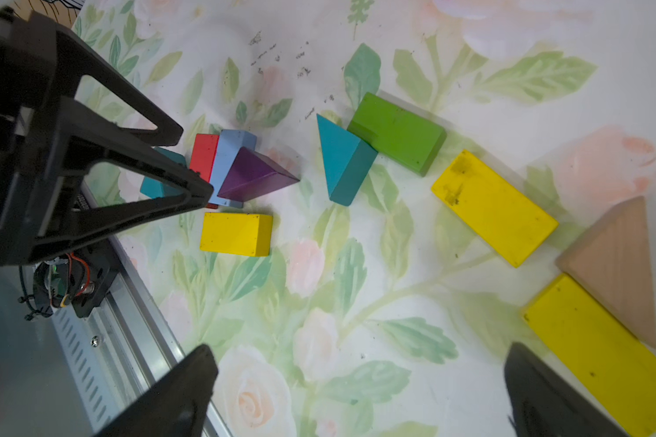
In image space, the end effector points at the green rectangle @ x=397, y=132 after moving up.
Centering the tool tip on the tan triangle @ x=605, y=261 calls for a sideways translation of 10 centimetres to the right.
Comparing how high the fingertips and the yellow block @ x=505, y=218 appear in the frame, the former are lower.
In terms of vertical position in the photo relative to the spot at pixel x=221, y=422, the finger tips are further up.
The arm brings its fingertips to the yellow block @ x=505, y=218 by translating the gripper 8 centimetres to the right, 0 centimetres up and 7 centimetres forward.
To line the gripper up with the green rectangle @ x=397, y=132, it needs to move 2 centimetres to the right.
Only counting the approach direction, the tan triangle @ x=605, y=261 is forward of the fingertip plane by 4 centimetres.
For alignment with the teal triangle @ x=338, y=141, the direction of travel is left.
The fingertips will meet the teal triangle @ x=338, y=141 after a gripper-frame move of 1 centimetre to the left, 3 centimetres up and 12 centimetres forward.
